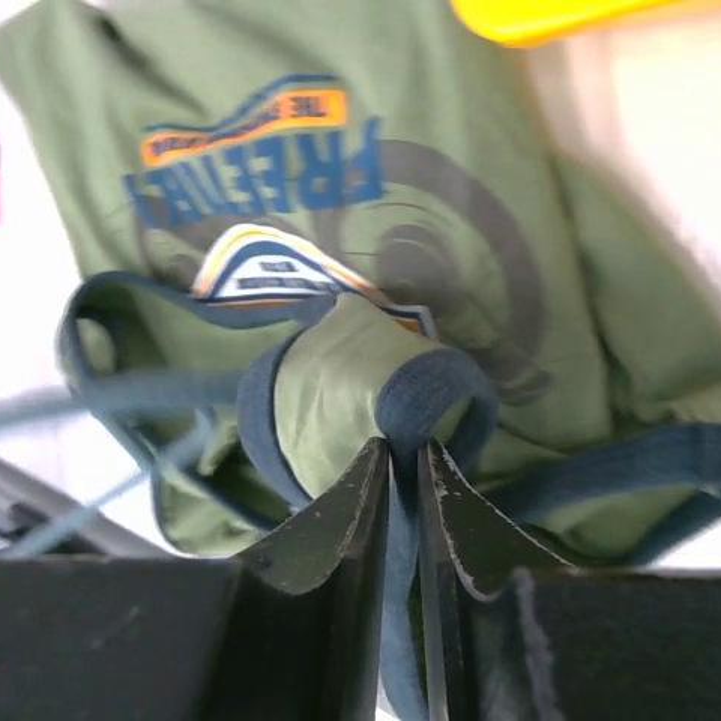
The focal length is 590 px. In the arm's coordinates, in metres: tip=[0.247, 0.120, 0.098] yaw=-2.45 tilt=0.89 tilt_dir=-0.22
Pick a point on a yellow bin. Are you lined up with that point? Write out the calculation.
Yellow bin: pixel (515, 23)
Spot straight below the gripper: (523, 392)
Offset right in the image ~ 0.016 m
Offset up in the image ~ 0.101 m
Image right, in the arm's axes = (cos(yaw), sin(yaw)) = (cos(-2.45), sin(-2.45)) = (-0.770, -0.638)
Image up, in the arm's axes = (-sin(yaw), cos(yaw)) = (0.638, -0.770)
Move = offset right * image right + offset up * image up = 0.016 * (-0.770, -0.638) + 0.101 * (0.638, -0.770) = (0.052, -0.088) m
New position = tip + move = (0.247, 0.120) + (0.052, -0.088) = (0.299, 0.032) m
Distance to move = sqrt(0.052**2 + (-0.088)**2) = 0.102 m
Lined up (within 0.02 m)? 0.102 >= 0.02, so no
